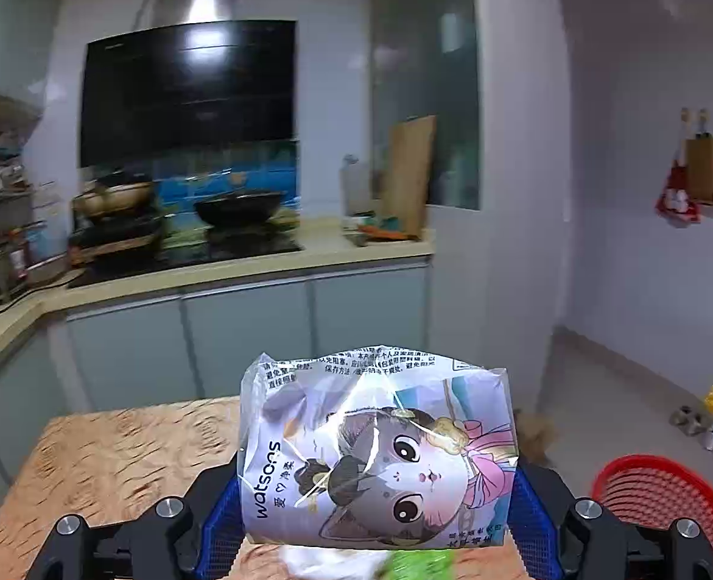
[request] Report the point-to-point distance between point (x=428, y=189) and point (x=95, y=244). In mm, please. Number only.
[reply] 1034
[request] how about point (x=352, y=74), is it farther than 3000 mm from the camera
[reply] no
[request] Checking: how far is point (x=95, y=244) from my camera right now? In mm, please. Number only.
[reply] 912
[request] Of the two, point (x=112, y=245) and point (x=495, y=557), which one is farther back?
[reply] point (x=112, y=245)
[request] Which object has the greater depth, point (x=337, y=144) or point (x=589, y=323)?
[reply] point (x=589, y=323)
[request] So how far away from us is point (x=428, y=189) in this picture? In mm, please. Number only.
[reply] 1148
